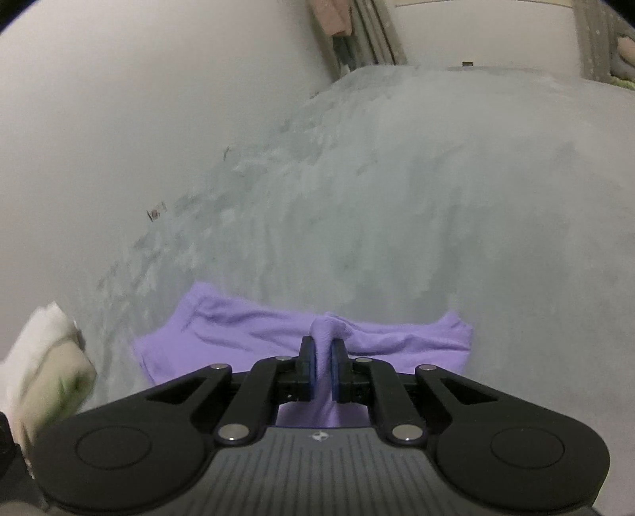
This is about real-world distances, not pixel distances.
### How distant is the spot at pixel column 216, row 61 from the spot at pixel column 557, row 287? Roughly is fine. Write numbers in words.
one hundred sixty-nine centimetres

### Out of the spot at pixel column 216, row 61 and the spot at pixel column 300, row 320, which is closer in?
the spot at pixel column 300, row 320

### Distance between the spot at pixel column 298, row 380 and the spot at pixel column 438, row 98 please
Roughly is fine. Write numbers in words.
seventy-six centimetres

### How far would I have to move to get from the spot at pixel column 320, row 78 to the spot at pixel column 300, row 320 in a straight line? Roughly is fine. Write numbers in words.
two hundred twenty-five centimetres

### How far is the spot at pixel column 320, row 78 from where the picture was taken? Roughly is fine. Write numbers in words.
one hundred eighty-eight centimetres

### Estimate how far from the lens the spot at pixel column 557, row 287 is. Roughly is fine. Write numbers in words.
nineteen centimetres

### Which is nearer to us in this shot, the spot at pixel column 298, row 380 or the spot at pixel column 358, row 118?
the spot at pixel column 298, row 380

